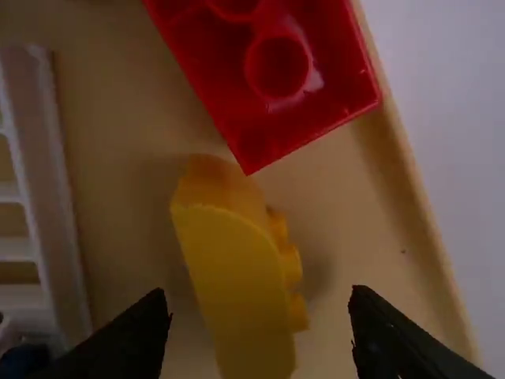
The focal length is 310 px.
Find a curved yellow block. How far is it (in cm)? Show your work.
Location: (245, 266)
Opposite edges: (192, 281), (296, 249)
Size in pixels = √((296 - 192)² + (281 - 249)²) = 109 px
Physical size ≈ 2.5 cm
Depth = focal length · physical size / size in pixels = 310 · 2.5 / 109 = 7.1 cm
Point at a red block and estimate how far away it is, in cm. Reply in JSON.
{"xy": [279, 71], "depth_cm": 6.0}
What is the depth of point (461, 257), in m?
0.115
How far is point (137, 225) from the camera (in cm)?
9.2
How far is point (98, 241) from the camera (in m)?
0.092
